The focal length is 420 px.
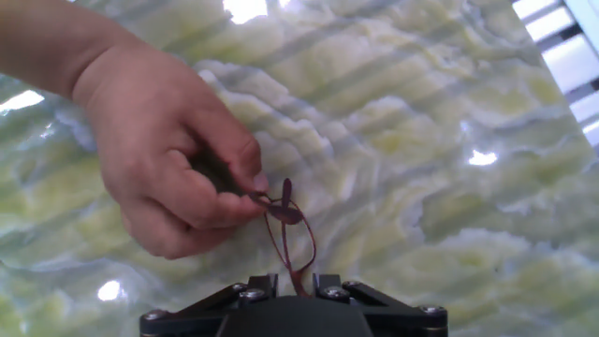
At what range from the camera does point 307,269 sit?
289 millimetres

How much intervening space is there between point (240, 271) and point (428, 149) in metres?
0.154

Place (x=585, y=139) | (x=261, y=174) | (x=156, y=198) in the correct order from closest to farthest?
(x=156, y=198)
(x=261, y=174)
(x=585, y=139)

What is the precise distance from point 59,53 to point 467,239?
0.270 metres

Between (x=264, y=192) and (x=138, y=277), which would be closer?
(x=264, y=192)

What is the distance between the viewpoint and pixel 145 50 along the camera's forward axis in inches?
9.50

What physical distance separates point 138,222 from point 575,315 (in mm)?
274

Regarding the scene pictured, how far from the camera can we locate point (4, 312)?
305 mm

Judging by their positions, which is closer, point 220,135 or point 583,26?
point 220,135

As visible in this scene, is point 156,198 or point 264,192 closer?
point 156,198

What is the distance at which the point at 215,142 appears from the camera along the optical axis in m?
0.241

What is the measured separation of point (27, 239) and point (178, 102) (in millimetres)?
178

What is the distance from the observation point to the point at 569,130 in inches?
11.16

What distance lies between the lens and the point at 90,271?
303mm

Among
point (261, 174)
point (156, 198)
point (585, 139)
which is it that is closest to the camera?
point (156, 198)

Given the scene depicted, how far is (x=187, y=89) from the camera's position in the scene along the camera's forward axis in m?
0.235

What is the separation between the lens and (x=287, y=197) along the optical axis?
0.295 m

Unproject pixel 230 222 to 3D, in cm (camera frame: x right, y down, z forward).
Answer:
(-4.0, 3.2, 23.7)

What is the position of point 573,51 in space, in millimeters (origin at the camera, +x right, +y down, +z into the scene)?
(185, -77, 290)

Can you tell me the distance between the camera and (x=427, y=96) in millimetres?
295

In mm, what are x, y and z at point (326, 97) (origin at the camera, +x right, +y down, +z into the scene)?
(17, -48, 302)

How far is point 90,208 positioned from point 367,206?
199 millimetres

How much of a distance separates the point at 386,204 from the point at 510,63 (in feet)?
0.425
